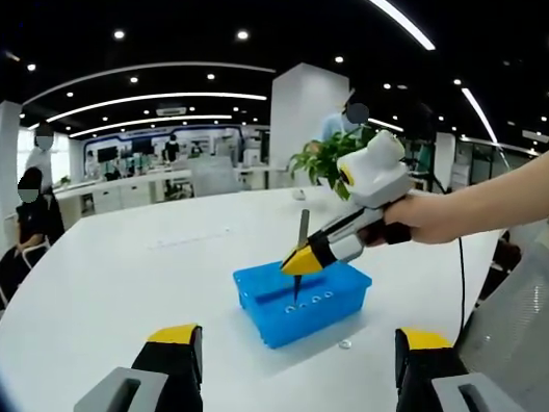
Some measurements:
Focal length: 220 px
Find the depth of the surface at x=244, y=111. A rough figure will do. I'd estimate 507 cm.
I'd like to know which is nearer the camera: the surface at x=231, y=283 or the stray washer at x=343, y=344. The stray washer at x=343, y=344, I think.
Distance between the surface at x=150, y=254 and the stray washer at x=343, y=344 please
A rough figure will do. They're about 47 cm apart.
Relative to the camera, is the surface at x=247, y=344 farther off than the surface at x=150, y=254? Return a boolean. False
